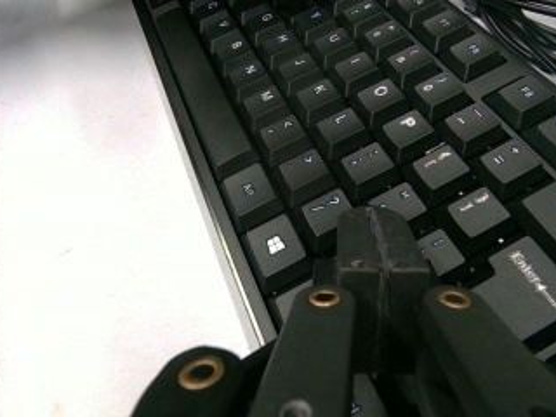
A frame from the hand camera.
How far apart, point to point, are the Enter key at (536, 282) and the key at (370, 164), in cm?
It comes to 5.9 cm.
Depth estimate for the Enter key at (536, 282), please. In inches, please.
The camera is 3.9 in from the Enter key at (536, 282).
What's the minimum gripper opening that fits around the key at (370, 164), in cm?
Around 1.8 cm, I'd say.
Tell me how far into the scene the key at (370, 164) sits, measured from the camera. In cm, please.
Maybe 12.5 cm.
